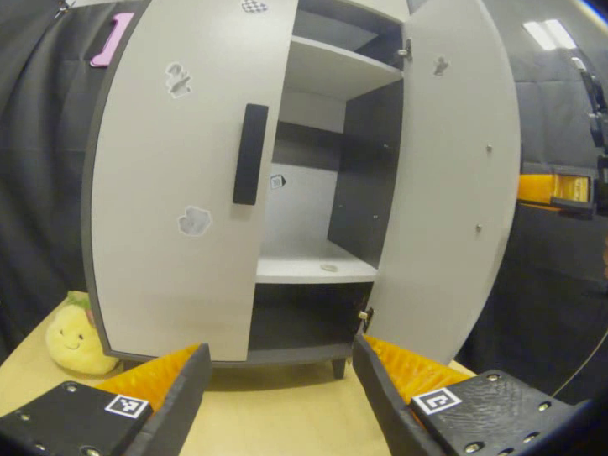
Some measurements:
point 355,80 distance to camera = 50 cm
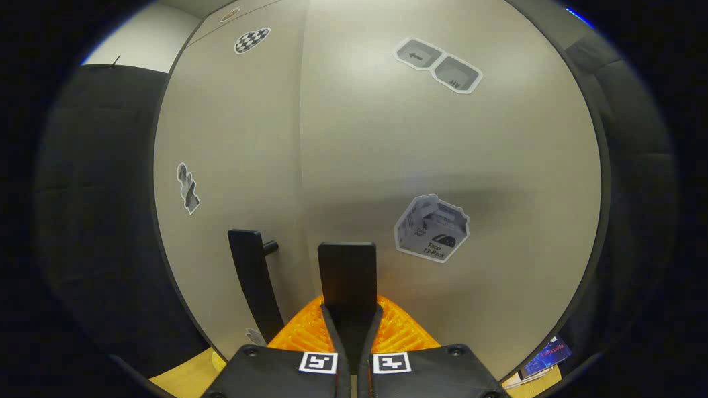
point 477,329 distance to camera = 14 cm
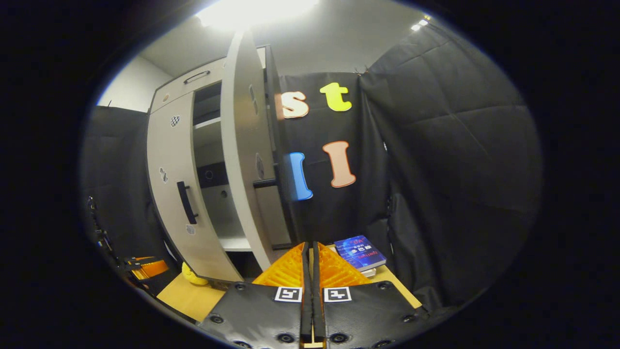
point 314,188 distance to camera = 91 cm
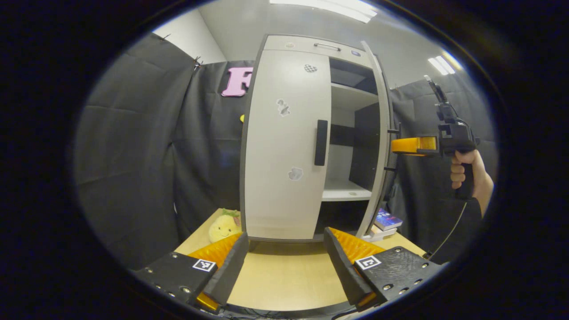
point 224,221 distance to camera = 55 cm
